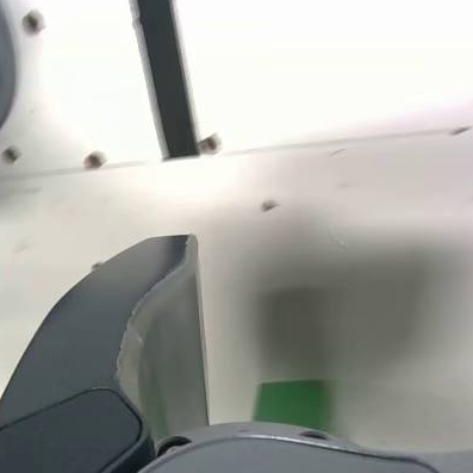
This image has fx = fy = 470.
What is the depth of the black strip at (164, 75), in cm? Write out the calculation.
Physical size ~ 1.6 cm
Edge pixels: (151, 78), (183, 72)
Size in pixels = sqrt((183 - 151)**2 + (78 - 72)**2) = 33 px
Depth = focal length * physical size / size in pixels = 470 * 1.6 / 33 = 22.8 cm
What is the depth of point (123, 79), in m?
0.23
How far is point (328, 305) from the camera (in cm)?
25.8
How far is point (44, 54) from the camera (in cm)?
22.9
